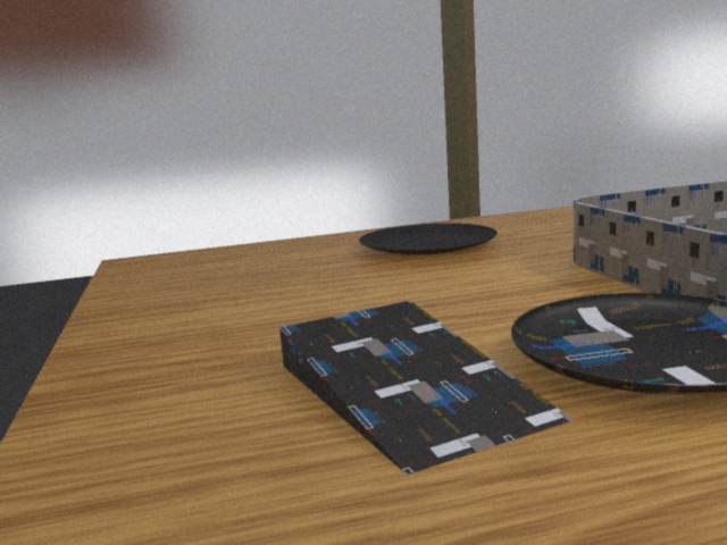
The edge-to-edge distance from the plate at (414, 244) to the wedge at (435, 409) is 11.4 inches.
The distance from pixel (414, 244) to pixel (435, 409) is 21.5 inches.
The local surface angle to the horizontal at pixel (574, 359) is 0 deg.
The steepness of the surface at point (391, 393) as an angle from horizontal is 9 deg.
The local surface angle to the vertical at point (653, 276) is 0 deg.
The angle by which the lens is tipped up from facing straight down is 77 deg.
